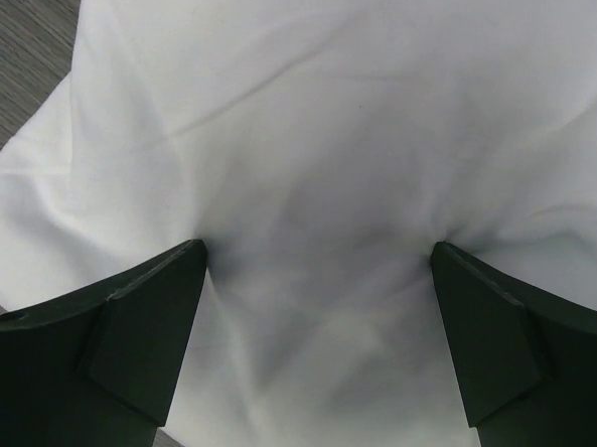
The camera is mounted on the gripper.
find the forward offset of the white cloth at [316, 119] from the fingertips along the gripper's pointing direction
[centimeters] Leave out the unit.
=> 2.3
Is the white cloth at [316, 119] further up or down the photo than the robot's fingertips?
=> up
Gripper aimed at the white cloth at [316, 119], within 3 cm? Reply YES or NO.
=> NO
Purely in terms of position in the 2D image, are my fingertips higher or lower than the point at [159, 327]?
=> higher
